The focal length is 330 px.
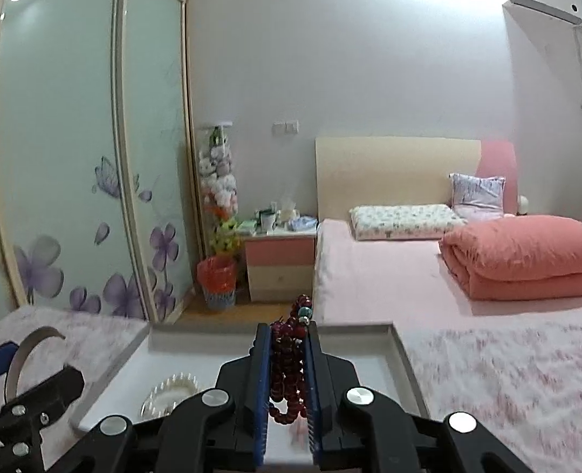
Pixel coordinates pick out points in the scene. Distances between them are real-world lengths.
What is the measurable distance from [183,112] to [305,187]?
102.3cm

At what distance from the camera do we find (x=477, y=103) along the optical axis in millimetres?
1993

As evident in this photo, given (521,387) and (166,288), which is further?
(166,288)

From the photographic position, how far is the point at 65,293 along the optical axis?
3.511ft

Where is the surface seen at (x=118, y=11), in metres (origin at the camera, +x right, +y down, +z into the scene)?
(-0.878, -1.169, 1.252)

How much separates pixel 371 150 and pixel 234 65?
1.125 meters

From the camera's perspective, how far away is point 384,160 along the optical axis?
211.9 centimetres

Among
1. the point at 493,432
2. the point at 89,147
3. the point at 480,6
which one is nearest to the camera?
the point at 493,432

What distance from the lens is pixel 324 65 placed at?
81.28 inches

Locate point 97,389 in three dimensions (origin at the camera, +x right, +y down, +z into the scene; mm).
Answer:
(-205, 160, 282)

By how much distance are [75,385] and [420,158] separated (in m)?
2.266

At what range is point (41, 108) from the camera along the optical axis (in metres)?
0.914

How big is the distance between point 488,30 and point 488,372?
2.612 meters

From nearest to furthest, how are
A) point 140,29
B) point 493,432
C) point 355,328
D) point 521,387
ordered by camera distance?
point 493,432, point 521,387, point 355,328, point 140,29

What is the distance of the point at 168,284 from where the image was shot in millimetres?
1902

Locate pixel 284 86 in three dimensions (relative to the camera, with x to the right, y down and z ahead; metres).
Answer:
(-0.042, -1.030, 2.131)

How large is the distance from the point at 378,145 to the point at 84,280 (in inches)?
74.17

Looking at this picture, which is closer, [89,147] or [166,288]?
[89,147]

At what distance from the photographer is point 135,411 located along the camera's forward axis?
0.289 meters

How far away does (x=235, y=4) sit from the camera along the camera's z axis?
199.3 cm

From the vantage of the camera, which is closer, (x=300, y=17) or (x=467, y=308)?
(x=467, y=308)

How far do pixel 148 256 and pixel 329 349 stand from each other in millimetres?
1537

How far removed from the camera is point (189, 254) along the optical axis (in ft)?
7.337
